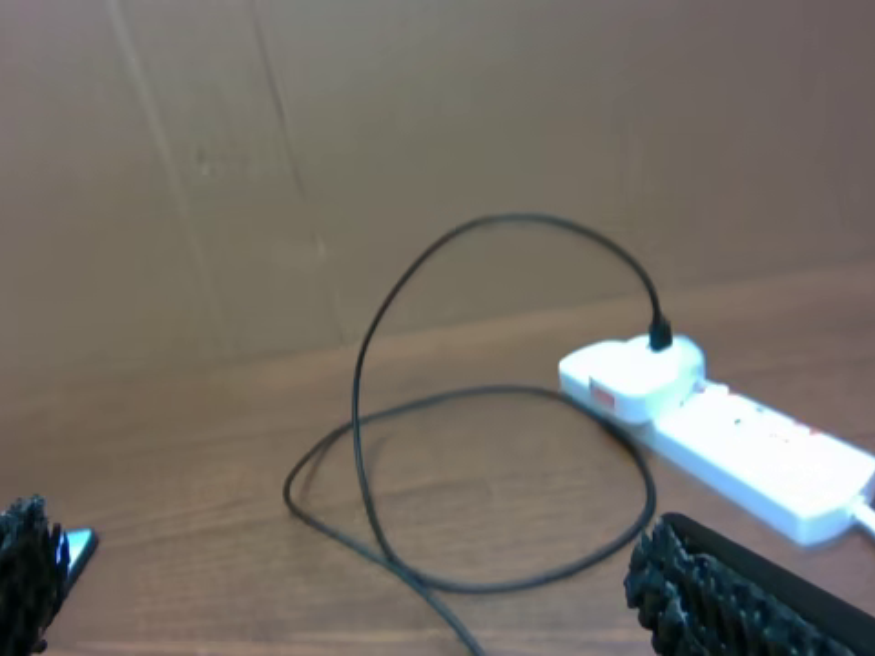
Please find the distance between the white adapter at pixel [782, 467] and the gripper's fingertips. 31.9cm
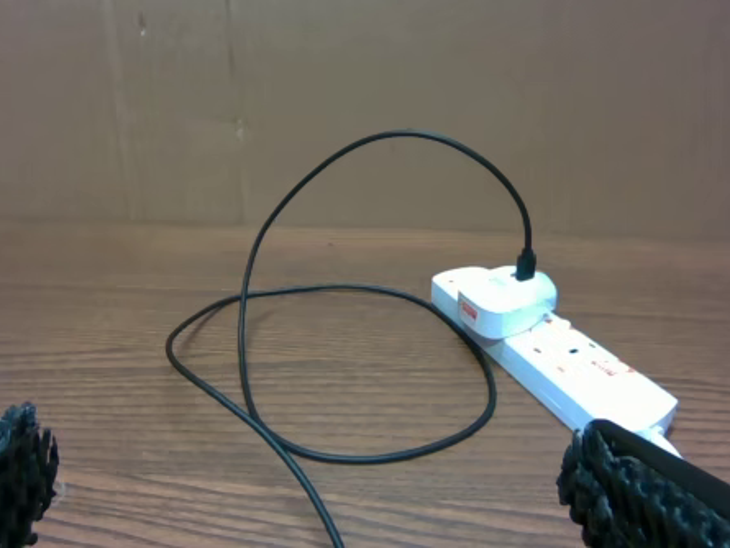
Please find the distance between the white adapter and the gripper's fingertips. 30.4cm
